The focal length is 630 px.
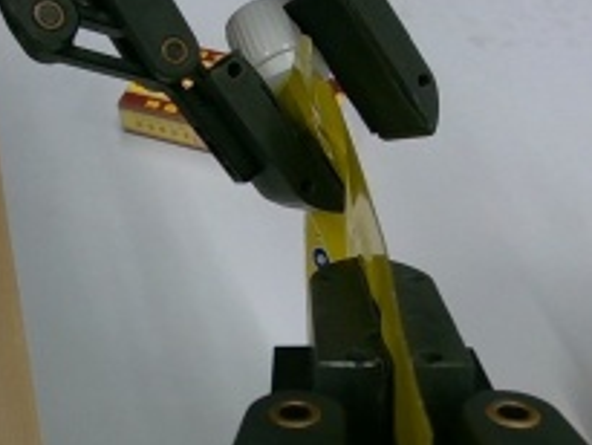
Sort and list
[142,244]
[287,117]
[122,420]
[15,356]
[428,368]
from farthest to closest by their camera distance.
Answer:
[142,244]
[15,356]
[122,420]
[287,117]
[428,368]

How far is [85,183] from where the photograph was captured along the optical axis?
1.172 feet

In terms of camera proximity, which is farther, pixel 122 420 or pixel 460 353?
pixel 122 420

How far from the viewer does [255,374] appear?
293 millimetres

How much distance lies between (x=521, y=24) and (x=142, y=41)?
39.8cm

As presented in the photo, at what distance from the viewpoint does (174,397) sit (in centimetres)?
28.5

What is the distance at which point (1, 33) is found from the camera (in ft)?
1.418

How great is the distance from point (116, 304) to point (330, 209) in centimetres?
20.3

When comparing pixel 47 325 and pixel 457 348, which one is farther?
pixel 47 325

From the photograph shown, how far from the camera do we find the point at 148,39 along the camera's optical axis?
11.9cm

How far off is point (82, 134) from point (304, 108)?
27.4cm

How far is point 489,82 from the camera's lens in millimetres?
418

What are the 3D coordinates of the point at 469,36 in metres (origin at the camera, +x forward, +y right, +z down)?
(0.445, 0.121, -0.129)

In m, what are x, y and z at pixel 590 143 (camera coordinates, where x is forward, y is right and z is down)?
(0.389, 0.183, -0.049)

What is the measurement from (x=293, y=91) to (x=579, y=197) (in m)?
0.275

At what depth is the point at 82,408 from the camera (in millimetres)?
281

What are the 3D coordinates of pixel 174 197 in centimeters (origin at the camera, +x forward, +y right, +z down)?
(35.3, -6.7, -1.3)

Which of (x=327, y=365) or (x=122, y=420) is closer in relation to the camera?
(x=327, y=365)

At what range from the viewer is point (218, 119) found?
13.3 cm

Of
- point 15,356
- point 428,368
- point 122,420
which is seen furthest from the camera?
point 15,356

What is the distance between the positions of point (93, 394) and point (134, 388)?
0.018 meters

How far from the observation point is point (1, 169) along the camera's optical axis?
0.364m

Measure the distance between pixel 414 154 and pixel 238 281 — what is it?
135 millimetres
